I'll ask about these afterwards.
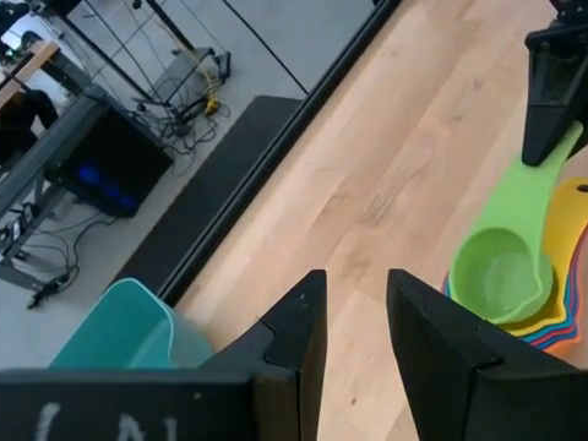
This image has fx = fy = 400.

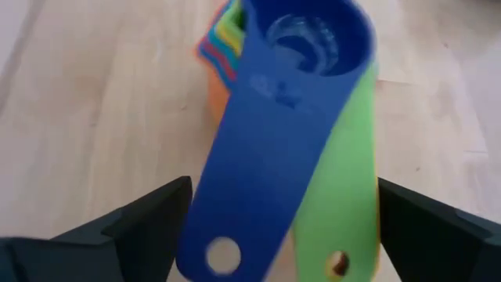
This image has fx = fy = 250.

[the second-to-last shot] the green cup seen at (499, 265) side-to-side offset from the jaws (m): right by 0.11
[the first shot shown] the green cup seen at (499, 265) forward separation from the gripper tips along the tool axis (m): 0.14
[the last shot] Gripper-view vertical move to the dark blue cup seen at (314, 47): up
